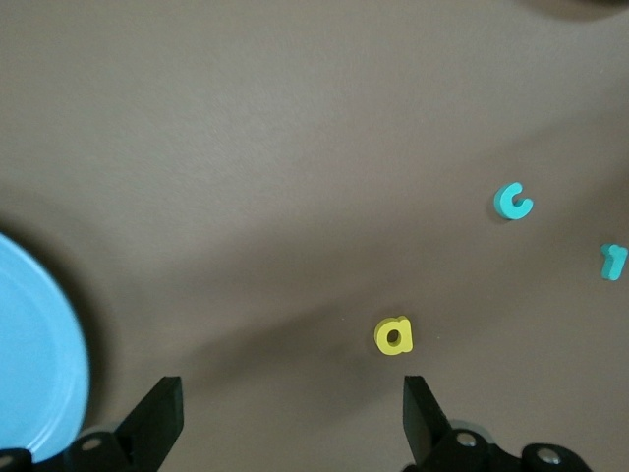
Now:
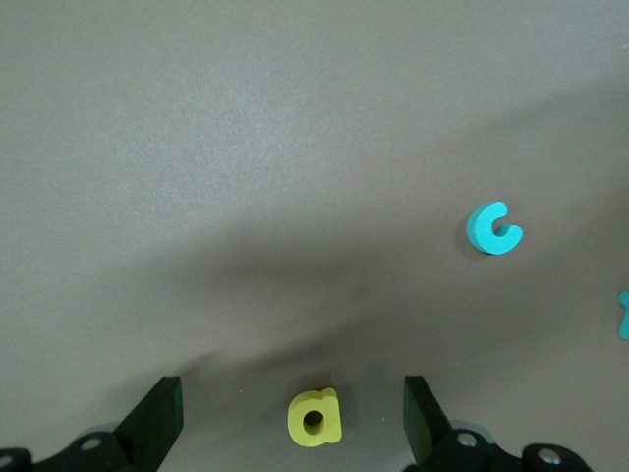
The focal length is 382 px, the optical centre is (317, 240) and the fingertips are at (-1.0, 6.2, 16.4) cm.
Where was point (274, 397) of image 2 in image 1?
[364, 324]
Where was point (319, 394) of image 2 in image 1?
[397, 319]
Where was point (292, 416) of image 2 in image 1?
[379, 334]
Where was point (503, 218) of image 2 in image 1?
[520, 194]
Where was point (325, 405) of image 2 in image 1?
[401, 326]
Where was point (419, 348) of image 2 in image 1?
[461, 287]
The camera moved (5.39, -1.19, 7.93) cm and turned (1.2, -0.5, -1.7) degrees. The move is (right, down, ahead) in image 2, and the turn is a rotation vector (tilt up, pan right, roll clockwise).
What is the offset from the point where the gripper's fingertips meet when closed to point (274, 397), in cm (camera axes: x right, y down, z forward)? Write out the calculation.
Same point in image 1: (364, 324)
Lens distortion: small
Corrected for the turn = (364, 324) rotated by (-1.2, 0.5, 1.7) degrees = (365, 334)
Disparity in x = 365 - 274 = 91 px
Pixels from centre = 365 - 317 = 48 px
Depth = (focal length * move right - pixels from centre * move ahead) / disparity = (382 * 5.39 - 48 * 7.93) / 91 = (2058.98 - 380.64) / 91 = 1678.34 / 91 = 18.4 cm
Right of the camera = (x - centre x) * depth / focal length = (274 - 317) * 18.4 / 382 = -2.1 cm
Down from the camera = (y - centre y) * depth / focal length = (397 - 240) * 18.4 / 382 = 7.6 cm
From the fingertips = (right, down, depth) - fingertips = (-2.1, 7.6, 18.4) - (-1.0, 6.2, 16.4) = (-1.1, 1.4, 2.0) cm
Would closing now pinch that exact spot? no
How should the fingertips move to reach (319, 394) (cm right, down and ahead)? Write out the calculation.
Same point in image 1: (397, 319)
Lens distortion: small
Corrected for the turn = (397, 319) rotated by (-1.2, 0.5, 1.7) degrees = (398, 330)
Disparity in x = 398 - 319 = 79 px
Pixels from centre = 398 - 317 = 81 px
Depth = (focal length * move right - pixels from centre * move ahead) / disparity = (382 * 5.39 - 81 * 7.93) / 79 = (2058.98 - 642.33) / 79 = 1416.65 / 79 = 17.9 cm
Right of the camera = (x - centre x) * depth / focal length = (319 - 317) * 17.9 / 382 = 0.1 cm
Down from the camera = (y - centre y) * depth / focal length = (394 - 240) * 17.9 / 382 = 7.2 cm
From the fingertips = (right, down, depth) - fingertips = (0.1, 7.2, 17.9) - (-1.0, 6.2, 16.4) = (1.1, 1.0, 1.5) cm
Would closing now pinch that exact spot? maybe
